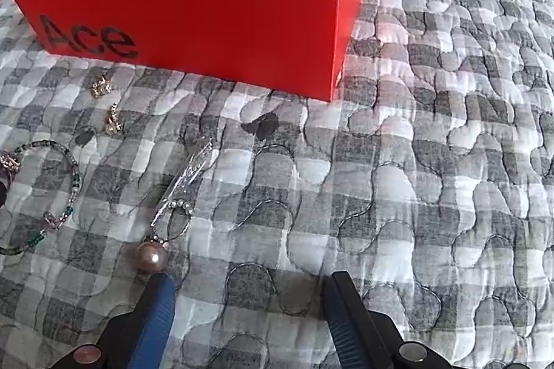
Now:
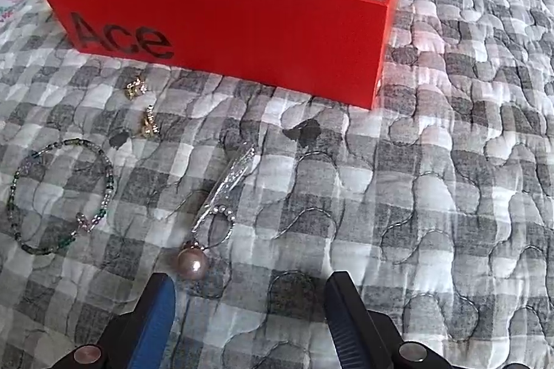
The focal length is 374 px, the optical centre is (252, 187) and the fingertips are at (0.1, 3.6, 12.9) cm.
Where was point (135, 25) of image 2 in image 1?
[100, 26]
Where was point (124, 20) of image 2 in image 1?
[90, 22]
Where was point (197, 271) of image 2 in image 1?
[156, 264]
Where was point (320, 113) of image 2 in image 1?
[278, 107]
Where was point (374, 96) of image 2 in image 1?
[333, 88]
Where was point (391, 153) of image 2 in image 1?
[350, 144]
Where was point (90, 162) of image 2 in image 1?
[57, 161]
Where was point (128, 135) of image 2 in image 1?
[93, 133]
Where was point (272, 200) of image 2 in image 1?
[230, 193]
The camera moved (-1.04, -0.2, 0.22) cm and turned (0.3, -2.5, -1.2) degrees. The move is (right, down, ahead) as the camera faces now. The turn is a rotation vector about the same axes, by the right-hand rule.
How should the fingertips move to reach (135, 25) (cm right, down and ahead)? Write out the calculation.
Same point in image 1: (100, 26)
Lens distortion: too large to triangulate
Depth by eye ≈ 16.8 cm
Right of the camera ≈ -5.9 cm
Down from the camera ≈ -8.1 cm
From the fingertips = (right, down, depth) − fingertips = (-5.9, -8.1, 16.8) − (0.1, 3.6, 12.9) = (-6.0, -11.7, 3.9) cm
Between the fingers? no
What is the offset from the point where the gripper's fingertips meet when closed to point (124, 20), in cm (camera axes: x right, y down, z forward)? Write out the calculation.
Same point in image 1: (90, 22)
Lens distortion: too large to triangulate
Depth by eye ≈ 16.8 cm
Right of the camera ≈ -6.5 cm
Down from the camera ≈ -8.4 cm
From the fingertips = (right, down, depth) − fingertips = (-6.5, -8.4, 16.8) − (0.1, 3.6, 12.9) = (-6.6, -12.0, 3.9) cm
Between the fingers? no
